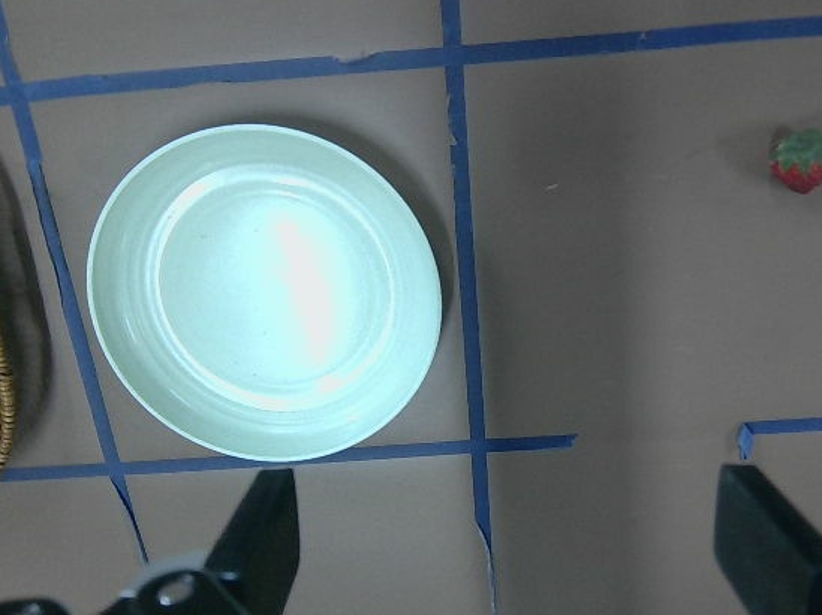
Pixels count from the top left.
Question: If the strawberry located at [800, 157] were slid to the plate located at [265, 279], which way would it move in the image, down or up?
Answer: down

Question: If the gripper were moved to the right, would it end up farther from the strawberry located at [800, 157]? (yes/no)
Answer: no

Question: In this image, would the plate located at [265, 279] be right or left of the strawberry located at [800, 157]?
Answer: left

